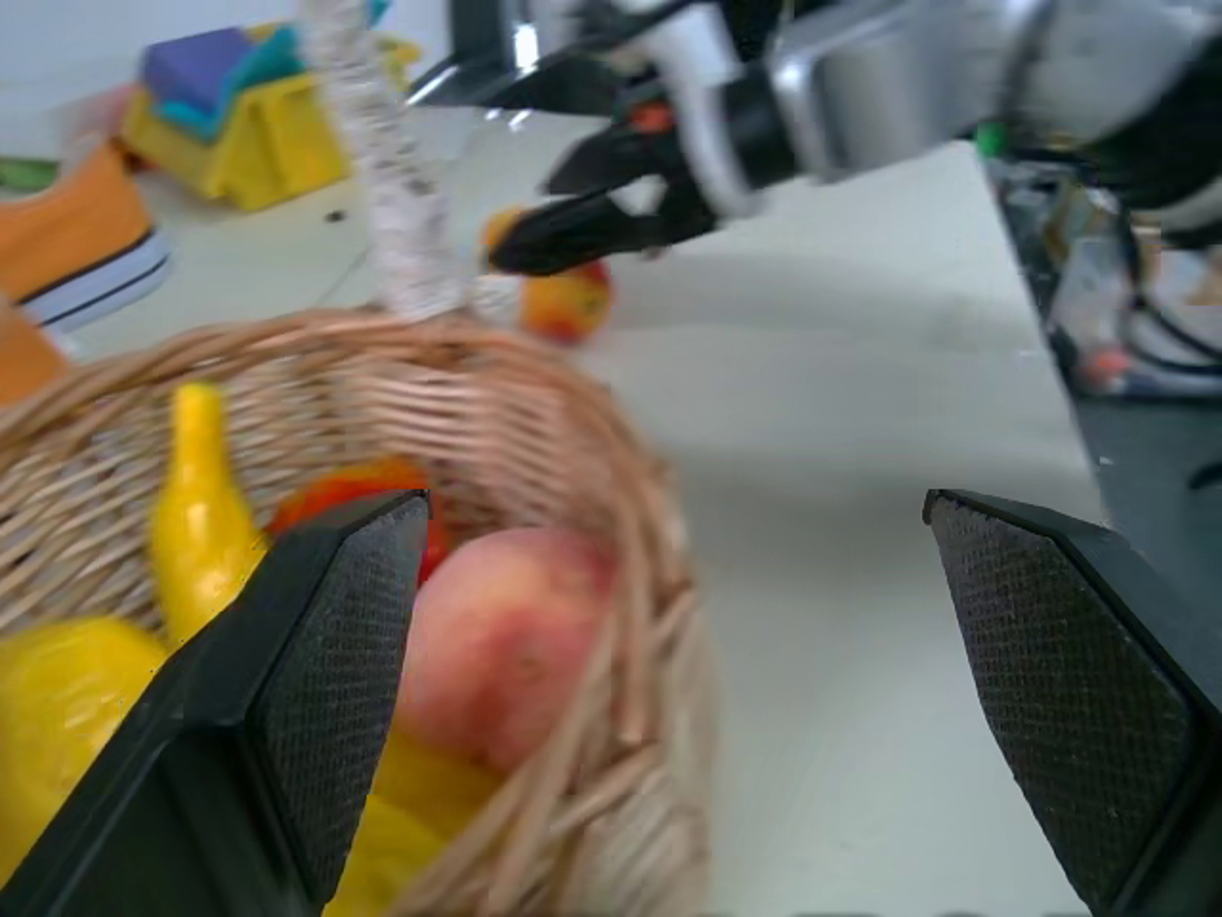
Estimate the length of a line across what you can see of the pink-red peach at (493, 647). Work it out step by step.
True span ≈ 5.9 cm
Edges: (445, 752), (548, 530)
Span in pixels = √((548 - 445)² + (752 - 530)²) = 245 px
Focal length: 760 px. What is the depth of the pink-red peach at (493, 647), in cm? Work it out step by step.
Depth = focal length · true span / span in pixels = 760 · 5.9 / 245 = 18.3 cm
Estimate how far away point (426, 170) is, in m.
0.196
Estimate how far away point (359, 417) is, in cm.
24.6
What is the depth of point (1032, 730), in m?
0.080
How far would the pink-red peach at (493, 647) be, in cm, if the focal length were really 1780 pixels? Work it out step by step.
Depth = focal length · true span / span in pixels = 1780 · 5.9 / 245 = 42.9 cm
